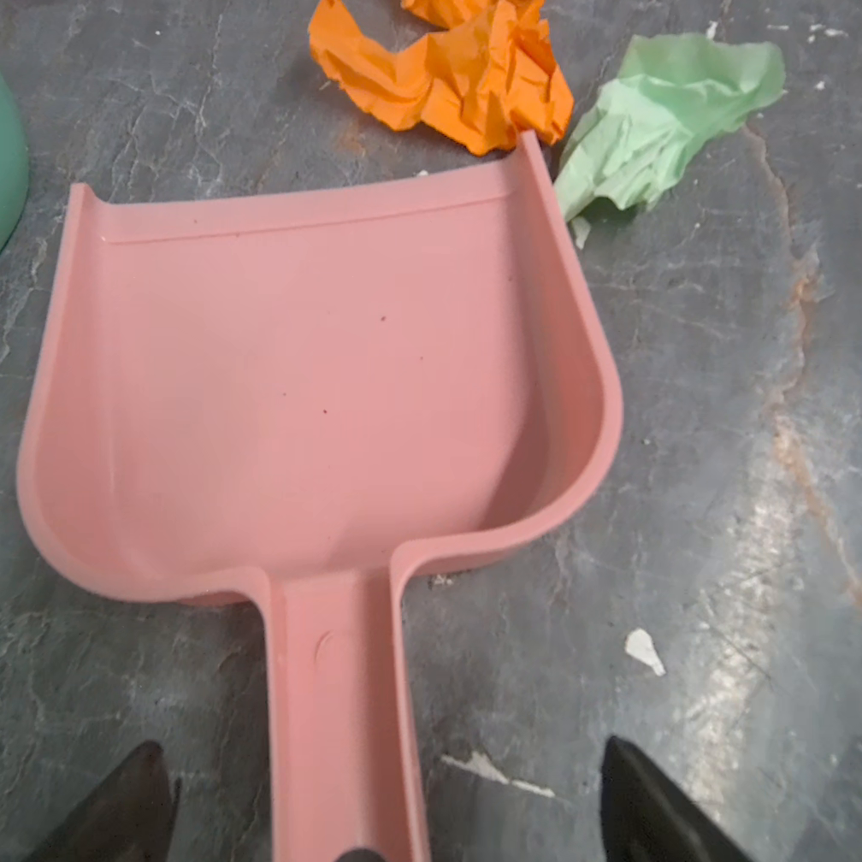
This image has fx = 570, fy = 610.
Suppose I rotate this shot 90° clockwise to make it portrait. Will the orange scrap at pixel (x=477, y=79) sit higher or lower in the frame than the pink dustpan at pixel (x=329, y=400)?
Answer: Lower.
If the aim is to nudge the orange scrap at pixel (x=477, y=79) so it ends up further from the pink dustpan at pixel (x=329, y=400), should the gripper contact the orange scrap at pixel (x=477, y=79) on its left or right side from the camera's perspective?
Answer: Left.
